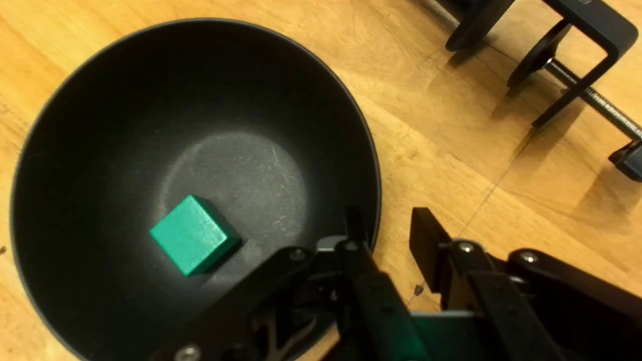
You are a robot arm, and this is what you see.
- range to the point at (224,49): 7.9 inches
- camera depth of the point at (295,162): 9.1 inches
- estimated depth of the point at (614,139): 8.7 inches
- Distance (the point at (295,162), the point at (224,49)): 3.0 inches
- viewer distance to the point at (166,253): 8.9 inches
- the point at (101,231) distance from viewpoint: 8.4 inches
